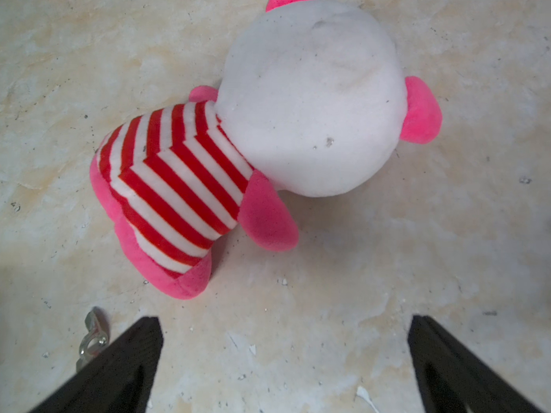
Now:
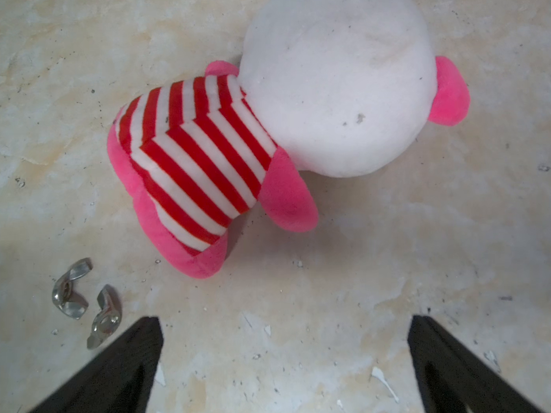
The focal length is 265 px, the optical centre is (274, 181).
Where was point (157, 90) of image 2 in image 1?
[138, 119]
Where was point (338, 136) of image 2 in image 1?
[309, 159]
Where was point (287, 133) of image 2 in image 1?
[261, 156]
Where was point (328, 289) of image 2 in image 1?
[312, 307]
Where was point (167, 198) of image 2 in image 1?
[145, 223]
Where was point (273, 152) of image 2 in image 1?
[249, 175]
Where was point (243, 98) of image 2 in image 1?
[218, 125]
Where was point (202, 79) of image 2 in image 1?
[181, 107]
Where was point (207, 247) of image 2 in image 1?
[188, 269]
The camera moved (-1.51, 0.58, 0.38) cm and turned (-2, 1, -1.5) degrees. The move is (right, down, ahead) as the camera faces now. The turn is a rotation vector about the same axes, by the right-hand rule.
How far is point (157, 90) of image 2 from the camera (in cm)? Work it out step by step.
Match in image 1: (138, 119)
Lens distortion: small, but non-square pixels can throw off triangulation
Depth: about 14.0 cm
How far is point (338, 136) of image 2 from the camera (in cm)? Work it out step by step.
Match in image 1: (309, 159)
Lens distortion: small
With the camera's turn undone = (309, 159) rotated by (2, -1, 1.5) degrees = (305, 151)
Shift in x = 305 - 338 = -33 px
Pixels from centre = 305 - 274 = 31 px
Depth = (focal length * move right - pixels from centre * move ahead) / shift = (265 * (-1.51) - 31 * 0.38) / (-33) = (-400.15 - 11.78) / (-33) = -411.93 / (-33) = 12.5 cm
